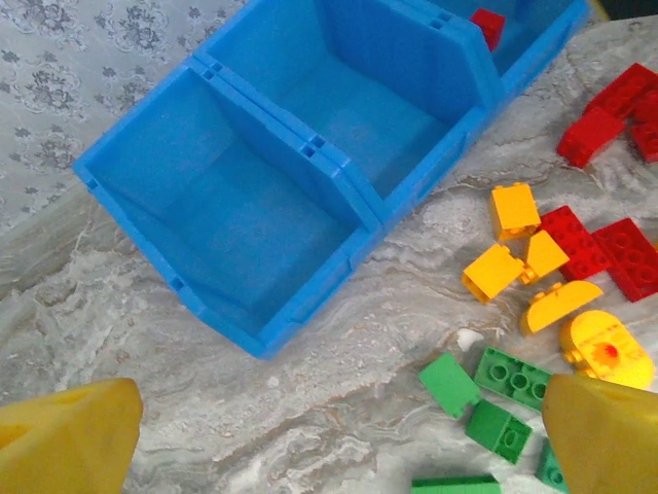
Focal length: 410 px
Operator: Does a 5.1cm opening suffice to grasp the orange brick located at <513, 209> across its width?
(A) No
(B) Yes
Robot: (B)
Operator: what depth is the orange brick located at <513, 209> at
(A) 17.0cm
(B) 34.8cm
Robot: (B)
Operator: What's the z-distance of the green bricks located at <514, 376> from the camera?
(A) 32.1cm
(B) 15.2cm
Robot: (A)
